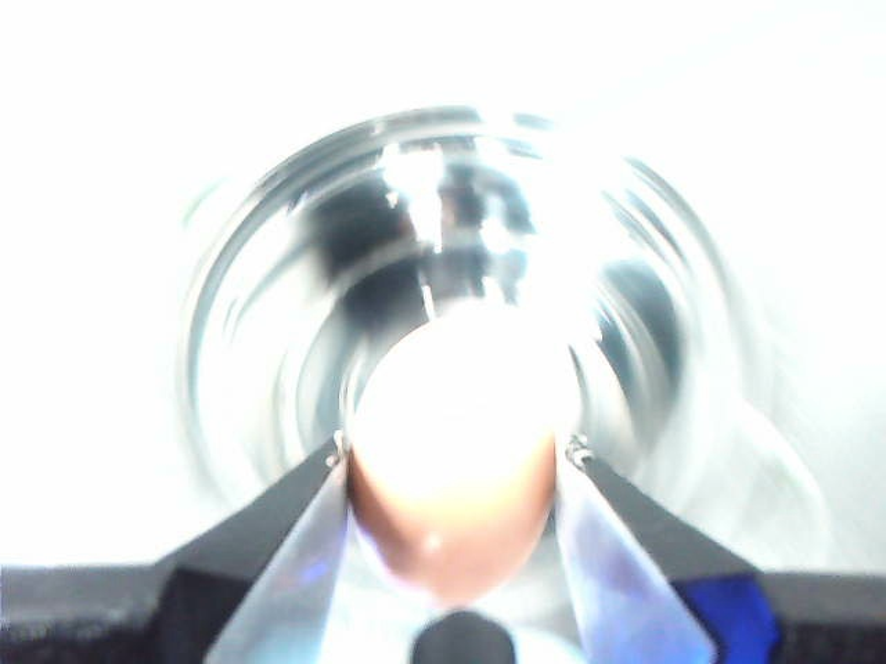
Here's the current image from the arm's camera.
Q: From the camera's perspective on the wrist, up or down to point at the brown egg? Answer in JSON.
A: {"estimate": "up"}
